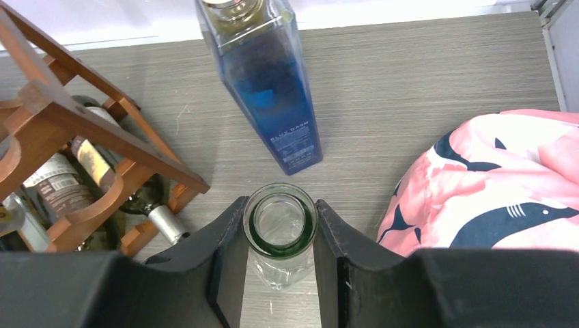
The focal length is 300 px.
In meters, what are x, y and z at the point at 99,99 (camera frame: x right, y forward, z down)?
(-0.339, 0.531, -0.124)

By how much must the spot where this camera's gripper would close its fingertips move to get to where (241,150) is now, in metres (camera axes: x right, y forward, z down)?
(-0.066, 0.307, -0.044)

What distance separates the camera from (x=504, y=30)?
43.9cm

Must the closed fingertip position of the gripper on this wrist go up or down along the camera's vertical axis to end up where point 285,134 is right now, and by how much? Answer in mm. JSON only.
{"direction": "up", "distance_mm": 52}

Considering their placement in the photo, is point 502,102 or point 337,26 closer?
point 502,102

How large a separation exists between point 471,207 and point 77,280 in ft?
1.054

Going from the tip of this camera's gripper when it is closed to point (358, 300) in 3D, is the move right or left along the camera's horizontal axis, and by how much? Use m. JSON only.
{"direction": "right", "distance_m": 0.017}

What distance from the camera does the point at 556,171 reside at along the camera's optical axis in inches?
11.70

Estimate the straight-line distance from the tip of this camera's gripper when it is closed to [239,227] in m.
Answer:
0.042

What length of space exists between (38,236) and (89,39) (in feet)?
1.264

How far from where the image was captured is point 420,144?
0.411 m

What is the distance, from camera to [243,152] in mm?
454

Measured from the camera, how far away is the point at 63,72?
0.391 m

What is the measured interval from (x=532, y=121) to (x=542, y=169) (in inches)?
2.25

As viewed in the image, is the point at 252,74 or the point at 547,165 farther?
the point at 547,165

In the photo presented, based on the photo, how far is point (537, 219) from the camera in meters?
0.257

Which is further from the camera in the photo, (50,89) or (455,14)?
(455,14)

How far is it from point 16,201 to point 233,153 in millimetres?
338

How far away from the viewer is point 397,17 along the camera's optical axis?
1.567 feet

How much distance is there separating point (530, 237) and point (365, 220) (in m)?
0.176

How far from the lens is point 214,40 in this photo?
0.178 metres

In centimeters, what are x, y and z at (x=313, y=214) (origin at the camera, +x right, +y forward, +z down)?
(1.2, 13.0, 2.1)

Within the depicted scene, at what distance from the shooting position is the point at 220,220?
10.9cm

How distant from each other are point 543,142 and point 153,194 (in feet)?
1.546

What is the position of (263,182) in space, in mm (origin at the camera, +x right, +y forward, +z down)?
(-33, 435, 22)

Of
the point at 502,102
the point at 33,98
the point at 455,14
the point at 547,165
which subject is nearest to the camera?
the point at 33,98

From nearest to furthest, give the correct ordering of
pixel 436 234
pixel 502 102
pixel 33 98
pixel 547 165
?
pixel 33 98 → pixel 436 234 → pixel 547 165 → pixel 502 102
